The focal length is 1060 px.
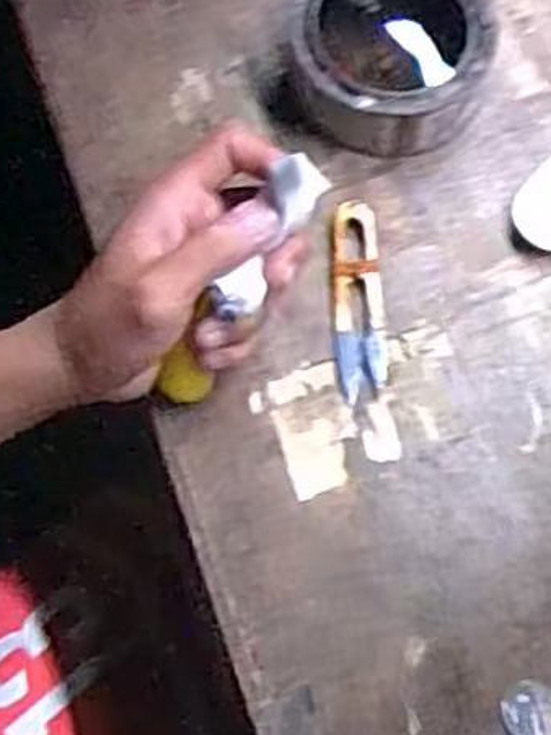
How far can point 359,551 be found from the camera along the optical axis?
478 millimetres

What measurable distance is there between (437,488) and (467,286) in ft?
0.346

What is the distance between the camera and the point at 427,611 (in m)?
0.469

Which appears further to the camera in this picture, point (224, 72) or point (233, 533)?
point (224, 72)

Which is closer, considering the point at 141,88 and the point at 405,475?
the point at 405,475

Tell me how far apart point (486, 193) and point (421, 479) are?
15.8 cm

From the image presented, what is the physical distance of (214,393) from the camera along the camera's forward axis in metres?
0.505

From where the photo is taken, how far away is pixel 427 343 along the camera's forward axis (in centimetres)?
51.4

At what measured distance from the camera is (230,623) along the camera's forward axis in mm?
468

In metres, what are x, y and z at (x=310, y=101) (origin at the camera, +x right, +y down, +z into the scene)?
(0.018, -0.140, 0.550)

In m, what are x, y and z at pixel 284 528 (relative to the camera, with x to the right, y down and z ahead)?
(0.004, 0.072, 0.481)

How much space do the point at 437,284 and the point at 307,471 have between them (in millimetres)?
117

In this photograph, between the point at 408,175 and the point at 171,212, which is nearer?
the point at 171,212

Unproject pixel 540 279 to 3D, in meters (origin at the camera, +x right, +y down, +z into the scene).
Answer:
(0.134, -0.044, 0.524)

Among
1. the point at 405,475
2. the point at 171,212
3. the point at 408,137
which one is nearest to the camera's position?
the point at 171,212

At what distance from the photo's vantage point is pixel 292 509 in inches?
19.03

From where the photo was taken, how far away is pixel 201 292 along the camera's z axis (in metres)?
0.436

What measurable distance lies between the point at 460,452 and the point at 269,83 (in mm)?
221

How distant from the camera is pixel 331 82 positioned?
514 millimetres

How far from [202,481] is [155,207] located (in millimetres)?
127

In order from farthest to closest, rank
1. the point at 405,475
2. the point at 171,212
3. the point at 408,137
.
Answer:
1. the point at 408,137
2. the point at 405,475
3. the point at 171,212

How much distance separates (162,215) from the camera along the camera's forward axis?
1.457ft

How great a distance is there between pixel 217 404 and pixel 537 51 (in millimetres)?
269
